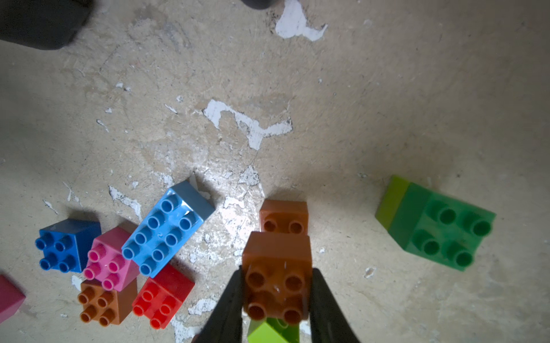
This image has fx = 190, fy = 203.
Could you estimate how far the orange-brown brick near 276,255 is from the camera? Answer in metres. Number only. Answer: 0.087
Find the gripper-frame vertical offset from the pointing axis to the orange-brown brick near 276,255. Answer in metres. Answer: up: 0.017
